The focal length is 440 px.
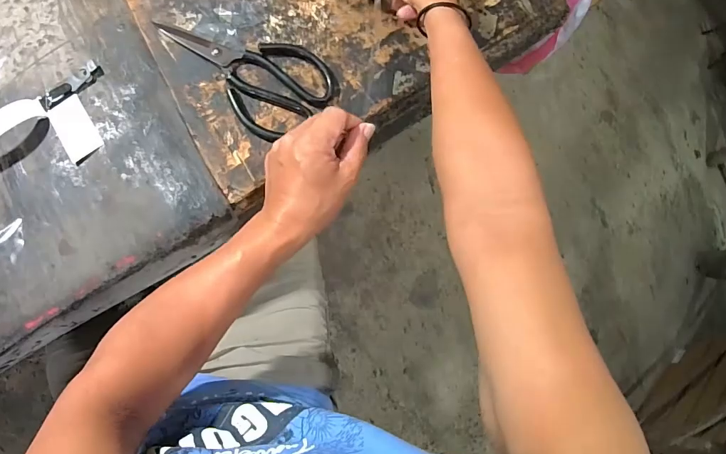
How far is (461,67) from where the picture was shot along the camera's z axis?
37.0 cm

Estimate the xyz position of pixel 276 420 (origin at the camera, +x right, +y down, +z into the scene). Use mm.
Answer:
(-66, 162, 335)

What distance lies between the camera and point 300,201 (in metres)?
0.36

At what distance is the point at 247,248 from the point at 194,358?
0.10 m

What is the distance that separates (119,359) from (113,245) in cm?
16.1

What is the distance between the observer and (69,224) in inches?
15.13

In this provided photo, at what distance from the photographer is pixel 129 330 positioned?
0.969 ft

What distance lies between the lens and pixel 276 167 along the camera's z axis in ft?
1.21

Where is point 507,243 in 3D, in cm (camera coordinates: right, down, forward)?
(10.6, 1.3, 30.9)

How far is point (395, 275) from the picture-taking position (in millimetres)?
1304

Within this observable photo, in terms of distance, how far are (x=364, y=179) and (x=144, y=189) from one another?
93.8 cm

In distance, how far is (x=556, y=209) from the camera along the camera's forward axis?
1.50 m

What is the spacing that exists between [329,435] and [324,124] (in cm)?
25.0

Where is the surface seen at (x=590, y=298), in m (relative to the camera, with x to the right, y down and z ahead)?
(0.892, 0.286, 1.516)

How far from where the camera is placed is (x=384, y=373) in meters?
1.26

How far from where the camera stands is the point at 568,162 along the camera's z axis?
1.50 m
